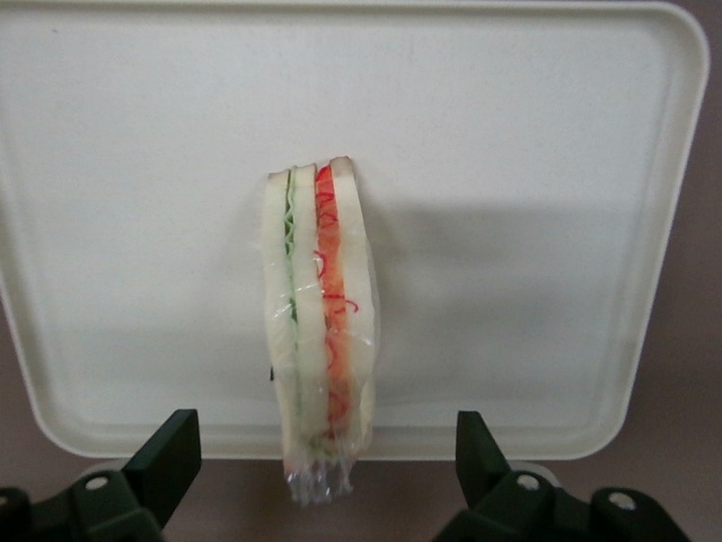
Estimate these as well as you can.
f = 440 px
Could you check which is nearer to the camera, point (666, 102) or the sandwich at (317, 328)?

The sandwich at (317, 328)

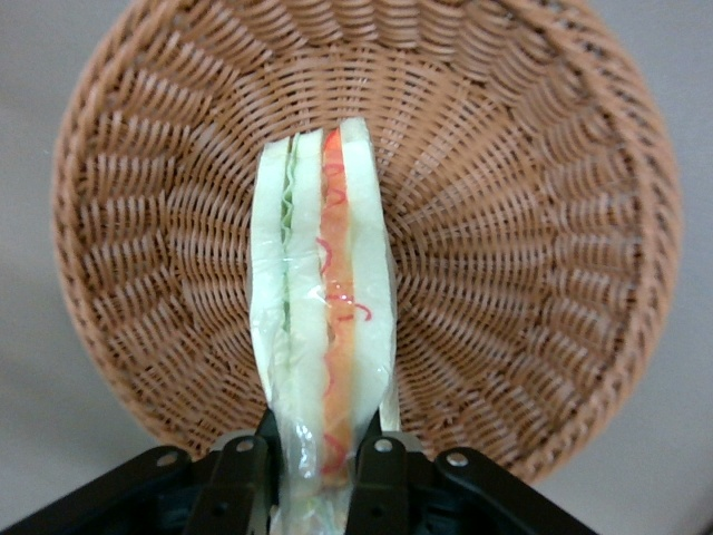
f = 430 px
Could you check which is nearer to the camera, the sandwich at (323, 336) or point (291, 100)?

The sandwich at (323, 336)

